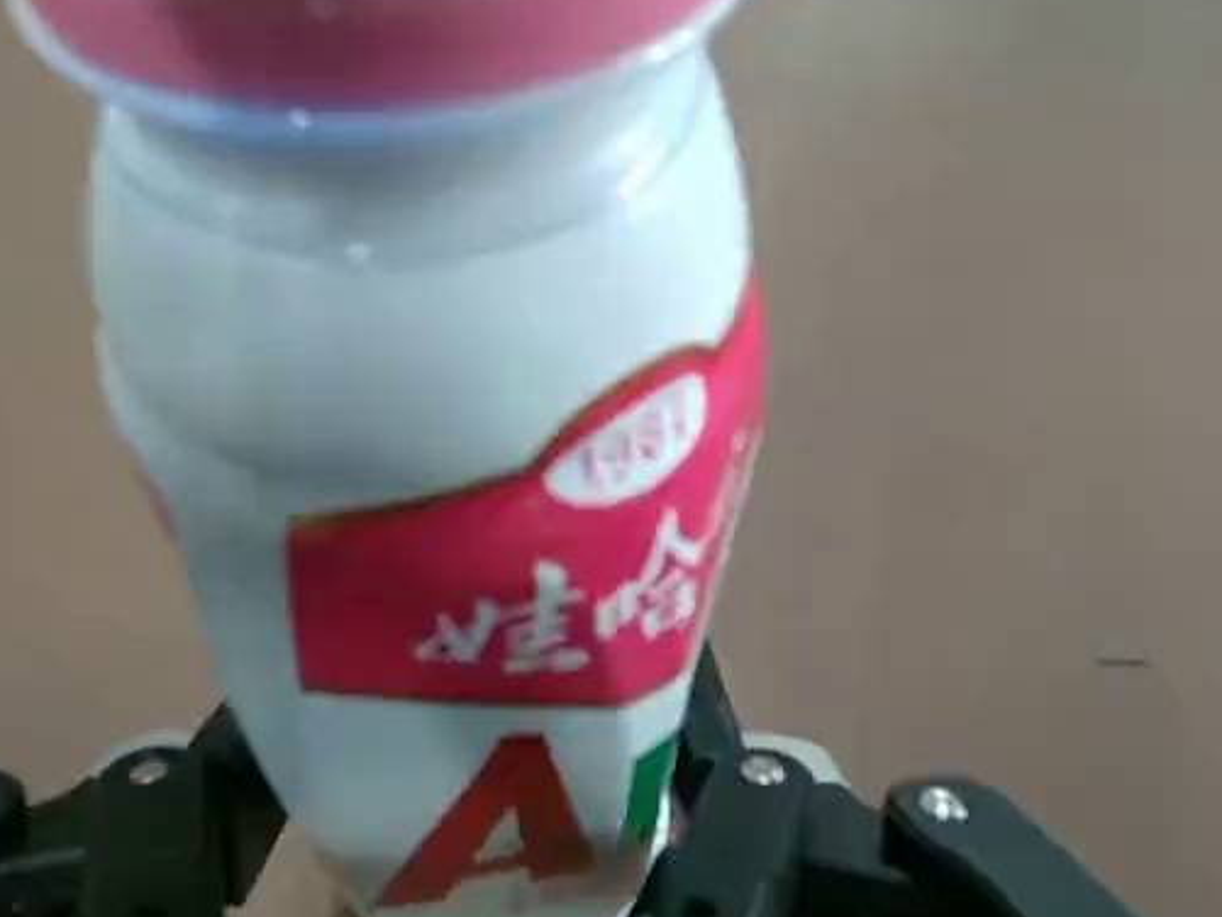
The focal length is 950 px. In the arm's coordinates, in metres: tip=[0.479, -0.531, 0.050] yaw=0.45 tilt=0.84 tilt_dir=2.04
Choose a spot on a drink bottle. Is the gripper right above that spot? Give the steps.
Drink bottle: at (418, 332)
Going straight down, the gripper lands at: (512, 776)
Error right in the image ≈ 0.005 m (measured in the arm's xy plane; from this camera angle, the point appears left of the landing spot)
Error up in the image ≈ -0.027 m (measured in the arm's xy plane; from this camera angle, the point appears above the landing spot)
Image right, in the arm's axes = (cos(yaw), sin(yaw)) = (cos(0.45), sin(0.45)) = (0.900, 0.435)
Image up, in the arm's axes = (-sin(yaw), cos(yaw)) = (-0.435, 0.900)
Move = error right * image right + error up * image up = 0.005 * (0.900, 0.435) + (-0.027) * (-0.435, 0.900) = (0.016, -0.022) m
New position = tip + move = (0.479, -0.531) + (0.016, -0.022) = (0.495, -0.553) m
Distance to move = sqrt(0.016^2 + (-0.022)^2) = 0.027 m
Lined up (within 0.02 m)? 0.027 >= 0.02, so no
